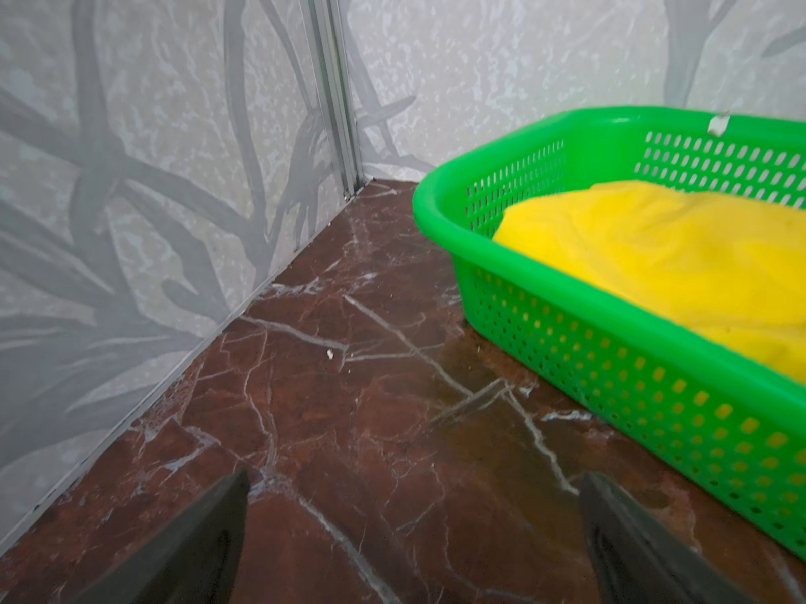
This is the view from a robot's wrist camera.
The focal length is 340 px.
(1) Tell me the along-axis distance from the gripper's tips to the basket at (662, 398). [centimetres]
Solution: about 5.2 centimetres
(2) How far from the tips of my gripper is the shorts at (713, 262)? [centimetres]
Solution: about 17.2 centimetres
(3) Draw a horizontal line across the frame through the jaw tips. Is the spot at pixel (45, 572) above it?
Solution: no
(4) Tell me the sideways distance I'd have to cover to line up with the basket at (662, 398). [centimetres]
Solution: right: 11.1 centimetres
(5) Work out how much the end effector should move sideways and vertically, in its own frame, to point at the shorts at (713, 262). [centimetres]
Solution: right: 14.4 centimetres, up: 3.1 centimetres
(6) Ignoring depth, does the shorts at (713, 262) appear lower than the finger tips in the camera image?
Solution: no
